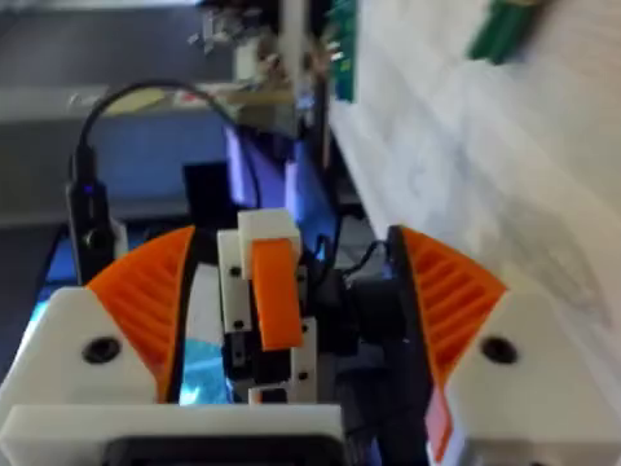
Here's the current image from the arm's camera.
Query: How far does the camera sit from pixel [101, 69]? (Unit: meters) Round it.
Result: 3.9 m
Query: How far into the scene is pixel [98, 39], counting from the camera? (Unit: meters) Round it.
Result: 4.2 m
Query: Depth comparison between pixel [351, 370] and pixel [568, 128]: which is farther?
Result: pixel [351, 370]
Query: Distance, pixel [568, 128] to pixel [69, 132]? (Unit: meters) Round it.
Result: 4.0 m
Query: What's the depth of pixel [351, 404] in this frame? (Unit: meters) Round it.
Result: 2.0 m
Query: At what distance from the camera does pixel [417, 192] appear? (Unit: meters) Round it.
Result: 0.5 m
